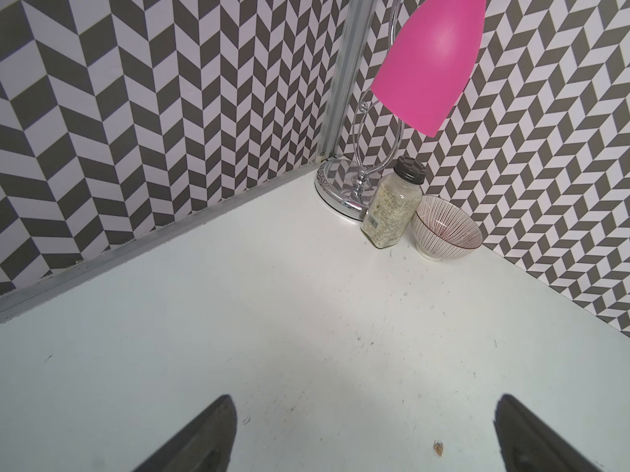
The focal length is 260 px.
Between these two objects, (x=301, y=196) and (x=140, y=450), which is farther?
(x=301, y=196)

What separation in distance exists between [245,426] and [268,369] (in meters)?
0.042

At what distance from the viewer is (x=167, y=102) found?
316mm

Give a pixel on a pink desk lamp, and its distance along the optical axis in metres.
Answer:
(429, 61), 0.226 metres

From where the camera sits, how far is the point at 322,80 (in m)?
0.502

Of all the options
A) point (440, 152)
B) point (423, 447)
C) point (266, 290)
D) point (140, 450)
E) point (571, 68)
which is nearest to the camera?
point (140, 450)

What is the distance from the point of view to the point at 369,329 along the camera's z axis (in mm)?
278

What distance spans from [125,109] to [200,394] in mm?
250

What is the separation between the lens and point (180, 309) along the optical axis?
0.835 ft

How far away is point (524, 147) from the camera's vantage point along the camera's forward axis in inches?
15.57

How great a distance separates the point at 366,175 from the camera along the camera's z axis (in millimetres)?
445

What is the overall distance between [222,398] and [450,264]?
39.6 centimetres

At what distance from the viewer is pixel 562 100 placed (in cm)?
34.9

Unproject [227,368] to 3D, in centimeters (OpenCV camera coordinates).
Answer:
(-6.9, 10.3, 22.4)

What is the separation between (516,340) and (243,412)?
34.7 cm

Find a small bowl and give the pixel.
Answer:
(445, 233)

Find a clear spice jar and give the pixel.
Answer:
(392, 209)

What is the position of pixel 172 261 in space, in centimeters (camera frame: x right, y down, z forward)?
(-13.7, 2.7, 29.0)

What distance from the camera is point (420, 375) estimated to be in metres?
0.251

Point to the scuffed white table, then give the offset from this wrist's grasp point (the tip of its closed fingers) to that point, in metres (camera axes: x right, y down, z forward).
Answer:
(280, 306), offset (-0.049, 0.011, 0.189)

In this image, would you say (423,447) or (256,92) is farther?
(256,92)
